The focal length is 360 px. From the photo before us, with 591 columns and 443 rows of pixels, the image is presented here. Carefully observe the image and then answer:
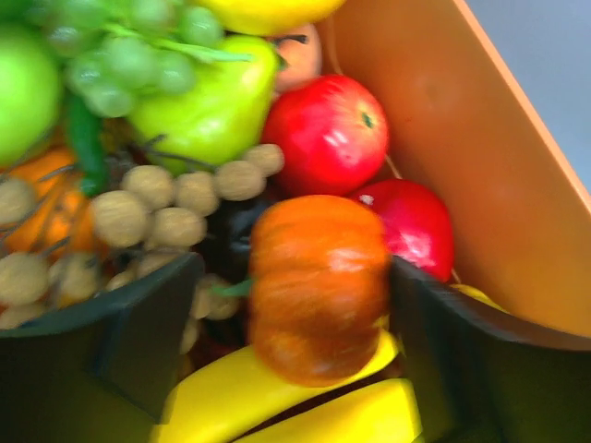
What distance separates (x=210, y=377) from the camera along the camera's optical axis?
0.173 meters

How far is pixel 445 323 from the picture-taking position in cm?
9.2

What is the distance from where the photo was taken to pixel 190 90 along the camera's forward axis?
0.580ft

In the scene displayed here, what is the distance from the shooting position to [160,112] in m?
0.176

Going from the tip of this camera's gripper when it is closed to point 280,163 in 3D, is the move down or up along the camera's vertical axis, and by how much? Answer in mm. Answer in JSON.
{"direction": "up", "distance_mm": 50}

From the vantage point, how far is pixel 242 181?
181mm

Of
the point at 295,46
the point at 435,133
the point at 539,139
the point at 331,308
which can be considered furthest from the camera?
the point at 295,46

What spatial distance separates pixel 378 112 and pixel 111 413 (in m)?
0.196

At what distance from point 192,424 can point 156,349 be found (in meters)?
0.079

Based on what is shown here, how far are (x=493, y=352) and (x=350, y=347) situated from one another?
2.66 inches

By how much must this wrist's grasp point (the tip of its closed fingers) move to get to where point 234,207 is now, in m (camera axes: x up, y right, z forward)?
(0.025, -0.031, 0.044)

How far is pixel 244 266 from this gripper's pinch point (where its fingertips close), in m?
0.052

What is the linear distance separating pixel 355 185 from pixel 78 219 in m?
0.149

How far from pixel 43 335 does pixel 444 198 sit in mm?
202

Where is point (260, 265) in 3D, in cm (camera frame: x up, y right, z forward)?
(-1.7, -1.4, 14.1)

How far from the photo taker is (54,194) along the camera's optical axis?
0.181m

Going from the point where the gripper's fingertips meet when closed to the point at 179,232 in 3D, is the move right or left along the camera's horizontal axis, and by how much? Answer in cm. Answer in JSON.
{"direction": "left", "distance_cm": 5.1}

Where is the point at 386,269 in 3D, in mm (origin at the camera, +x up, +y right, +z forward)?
(-18, 34, 137)

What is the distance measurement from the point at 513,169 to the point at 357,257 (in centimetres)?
9.1

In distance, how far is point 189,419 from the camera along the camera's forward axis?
0.161 m

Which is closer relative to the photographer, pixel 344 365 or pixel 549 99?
pixel 344 365

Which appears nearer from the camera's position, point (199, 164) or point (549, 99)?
point (199, 164)

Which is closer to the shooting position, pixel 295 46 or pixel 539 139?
pixel 539 139

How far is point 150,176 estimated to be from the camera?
171 mm

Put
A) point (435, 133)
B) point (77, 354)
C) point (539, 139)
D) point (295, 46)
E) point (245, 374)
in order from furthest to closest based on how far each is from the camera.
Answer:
point (295, 46)
point (435, 133)
point (245, 374)
point (539, 139)
point (77, 354)

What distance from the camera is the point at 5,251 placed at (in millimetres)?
171

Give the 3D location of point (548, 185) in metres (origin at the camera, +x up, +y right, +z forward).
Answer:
(0.015, 0.106, 0.150)
